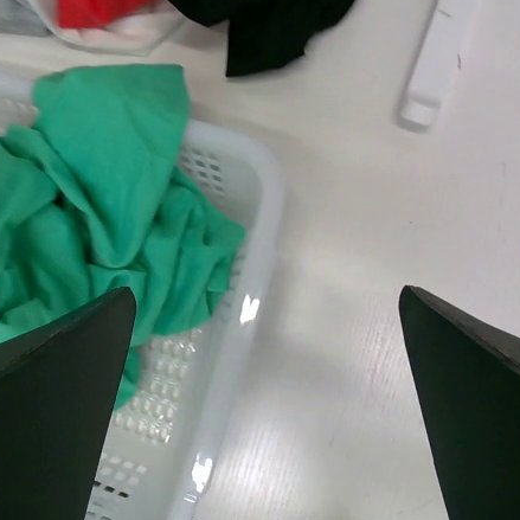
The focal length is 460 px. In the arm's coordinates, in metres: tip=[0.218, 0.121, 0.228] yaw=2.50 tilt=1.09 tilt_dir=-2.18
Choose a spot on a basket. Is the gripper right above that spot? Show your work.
Basket: at (249, 252)
Going straight down, the gripper lands at: (287, 323)
Offset right in the picture: about -0.018 m
Offset up in the picture: about 0.036 m
Picture right, in the arm's axes = (cos(yaw), sin(yaw)) = (cos(2.50), sin(2.50)) = (-0.801, 0.598)
Picture up, in the arm's axes = (-sin(yaw), cos(yaw)) = (-0.598, -0.801)
Move = offset right * picture right + offset up * picture up = -0.018 * (-0.801, 0.598) + 0.036 * (-0.598, -0.801) = (-0.007, -0.040) m
New position = tip + move = (0.218, 0.121) + (-0.007, -0.040) = (0.211, 0.081) m
Distance to move = sqrt((-0.007)^2 + (-0.040)^2) = 0.041 m
Lined up (within 0.02 m)? 0.041 >= 0.02, so no
